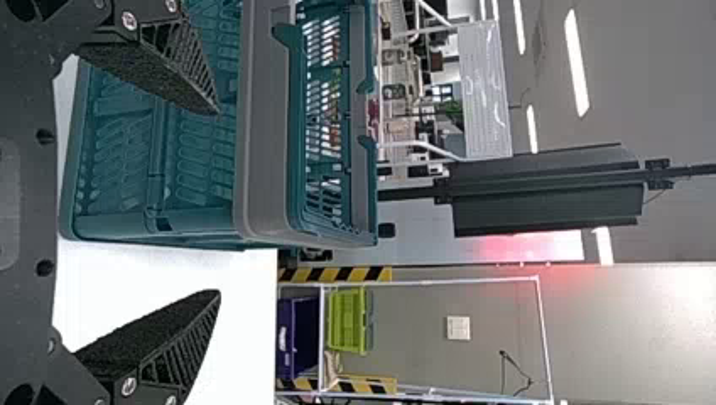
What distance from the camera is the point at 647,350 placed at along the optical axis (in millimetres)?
1834

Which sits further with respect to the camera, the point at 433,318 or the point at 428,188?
the point at 433,318

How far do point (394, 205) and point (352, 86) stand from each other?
1731 mm

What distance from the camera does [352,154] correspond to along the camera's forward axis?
0.599m

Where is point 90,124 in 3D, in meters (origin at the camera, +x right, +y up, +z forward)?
(-0.267, 0.075, 0.356)

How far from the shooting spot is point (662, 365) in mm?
1805

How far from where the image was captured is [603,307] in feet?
6.313

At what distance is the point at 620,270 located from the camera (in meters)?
1.941

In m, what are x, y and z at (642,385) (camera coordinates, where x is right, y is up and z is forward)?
(1.389, -0.921, 1.810)

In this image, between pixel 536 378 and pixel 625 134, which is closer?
pixel 536 378

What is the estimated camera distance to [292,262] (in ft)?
8.069

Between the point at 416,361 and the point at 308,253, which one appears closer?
the point at 416,361

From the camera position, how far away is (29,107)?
0.285ft

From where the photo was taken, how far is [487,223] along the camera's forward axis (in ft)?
5.011

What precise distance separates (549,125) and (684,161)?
89.78 inches

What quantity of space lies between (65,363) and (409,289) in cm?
220.2

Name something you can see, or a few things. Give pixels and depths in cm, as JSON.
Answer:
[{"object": "basket", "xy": [271, 159], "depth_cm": 29.8}]

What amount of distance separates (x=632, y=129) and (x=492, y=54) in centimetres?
201.0
